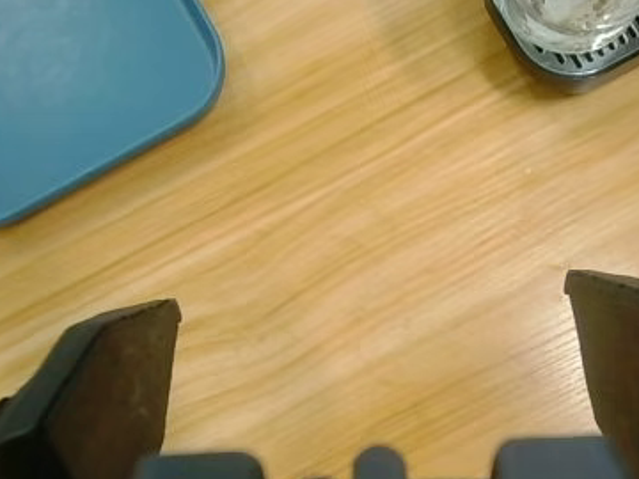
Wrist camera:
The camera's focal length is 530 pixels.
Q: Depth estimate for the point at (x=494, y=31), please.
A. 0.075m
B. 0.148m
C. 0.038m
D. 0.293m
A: D
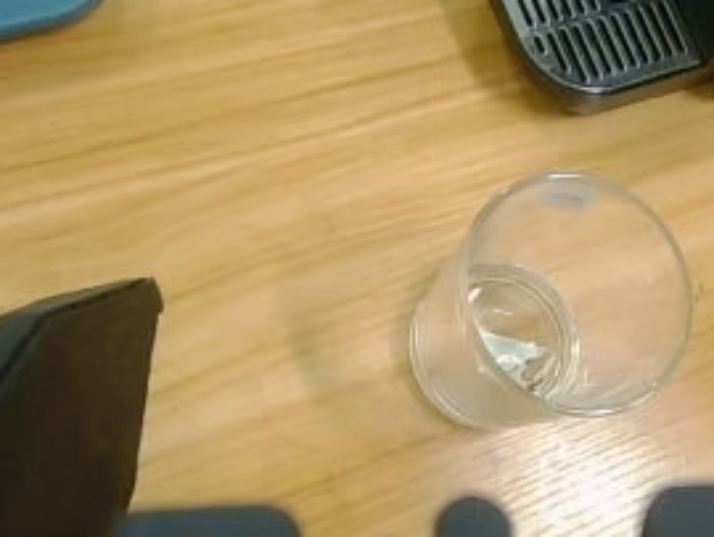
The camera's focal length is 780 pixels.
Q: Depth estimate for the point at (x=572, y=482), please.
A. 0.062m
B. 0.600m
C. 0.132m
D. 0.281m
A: D
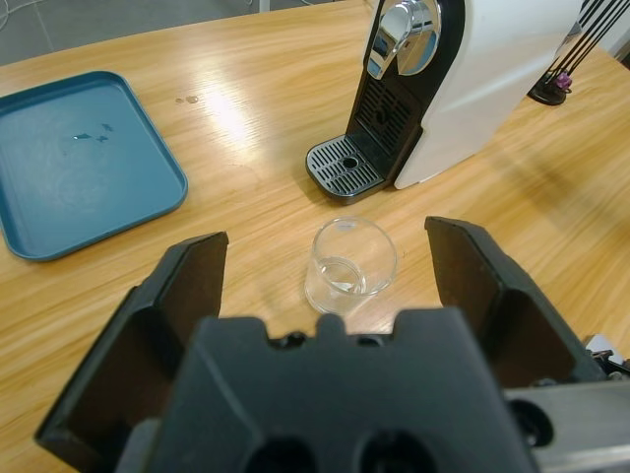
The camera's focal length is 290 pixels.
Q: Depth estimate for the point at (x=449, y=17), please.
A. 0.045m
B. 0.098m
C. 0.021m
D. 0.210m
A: D
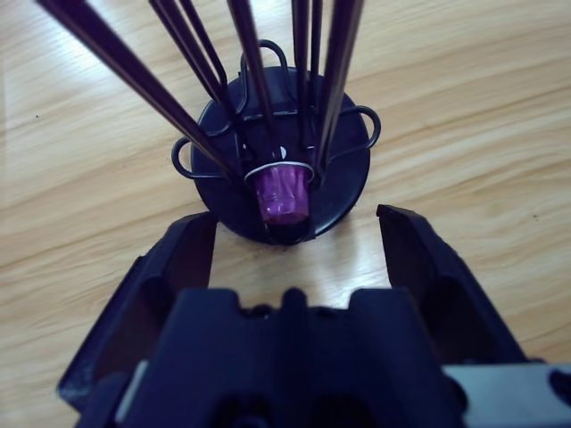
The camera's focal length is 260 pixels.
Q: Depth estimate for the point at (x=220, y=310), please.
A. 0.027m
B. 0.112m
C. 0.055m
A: C
